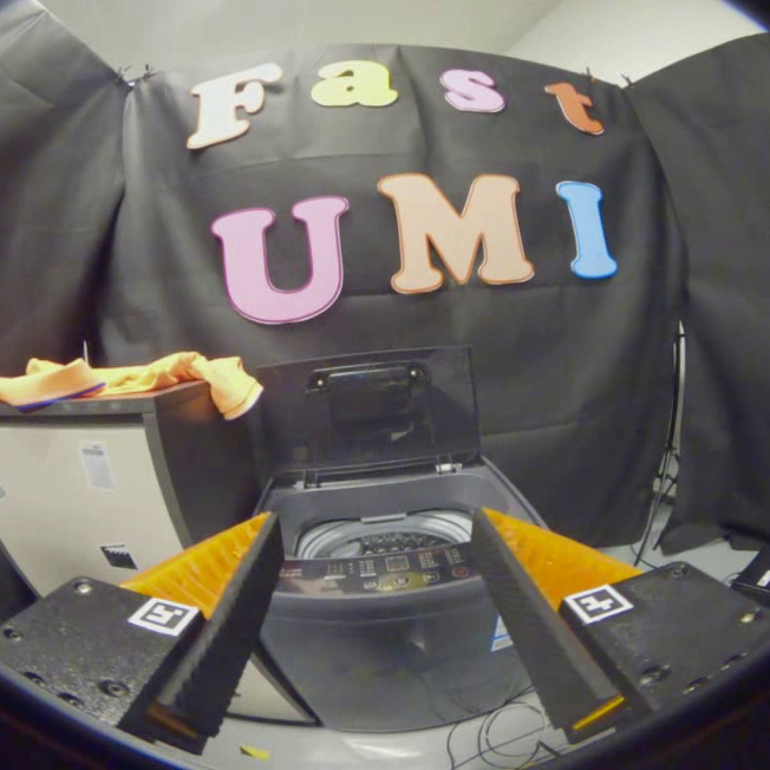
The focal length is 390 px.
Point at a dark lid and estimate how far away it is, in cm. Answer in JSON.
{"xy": [361, 411], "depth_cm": 59.9}
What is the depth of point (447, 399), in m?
0.611
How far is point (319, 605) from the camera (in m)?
0.315
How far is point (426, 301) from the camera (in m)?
0.813
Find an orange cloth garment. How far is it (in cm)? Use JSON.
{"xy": [52, 382], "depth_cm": 27.2}
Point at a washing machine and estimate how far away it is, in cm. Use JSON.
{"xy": [387, 644], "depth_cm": 33.2}
